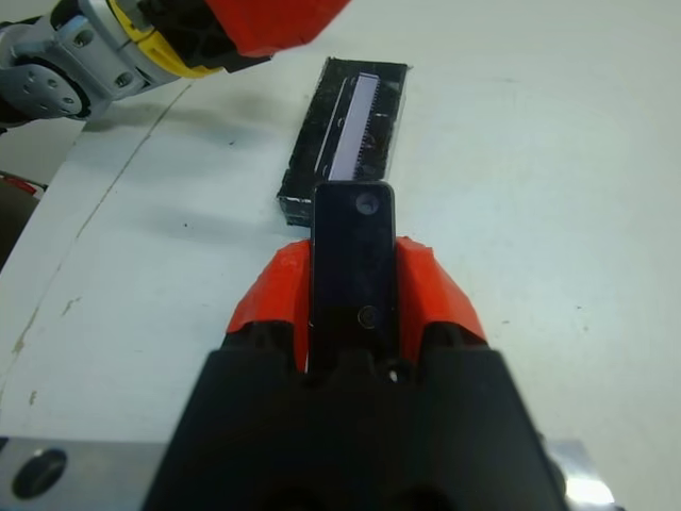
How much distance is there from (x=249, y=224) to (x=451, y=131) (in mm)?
156

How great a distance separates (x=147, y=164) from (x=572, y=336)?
11.24 inches

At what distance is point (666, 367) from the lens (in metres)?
0.153

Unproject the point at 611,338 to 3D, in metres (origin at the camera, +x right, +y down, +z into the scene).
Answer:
(0.133, 0.032, 0.161)

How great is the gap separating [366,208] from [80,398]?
17.5cm

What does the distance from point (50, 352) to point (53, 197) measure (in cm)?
11.0

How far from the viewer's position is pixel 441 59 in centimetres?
26.0

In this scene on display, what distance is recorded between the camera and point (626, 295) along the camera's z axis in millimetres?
170

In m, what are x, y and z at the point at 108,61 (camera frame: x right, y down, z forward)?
(-0.138, -0.122, 0.176)

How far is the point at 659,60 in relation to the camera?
24.8cm

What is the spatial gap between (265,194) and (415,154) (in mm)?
106

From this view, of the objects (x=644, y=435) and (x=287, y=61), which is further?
(x=287, y=61)

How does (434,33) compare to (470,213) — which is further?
(434,33)

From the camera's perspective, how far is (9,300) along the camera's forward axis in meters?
0.182

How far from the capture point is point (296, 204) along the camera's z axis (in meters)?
0.181

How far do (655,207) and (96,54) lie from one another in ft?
1.112

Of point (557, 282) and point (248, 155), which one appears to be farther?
point (248, 155)

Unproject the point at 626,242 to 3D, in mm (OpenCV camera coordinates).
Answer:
(161, -19, 183)

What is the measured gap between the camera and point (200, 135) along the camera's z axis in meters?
0.232

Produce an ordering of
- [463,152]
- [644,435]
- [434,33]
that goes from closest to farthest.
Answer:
[644,435] → [463,152] → [434,33]

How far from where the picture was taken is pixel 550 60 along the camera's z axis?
25.4 cm

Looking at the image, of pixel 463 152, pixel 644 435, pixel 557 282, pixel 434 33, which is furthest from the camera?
pixel 434 33

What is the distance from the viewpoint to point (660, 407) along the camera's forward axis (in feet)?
0.478
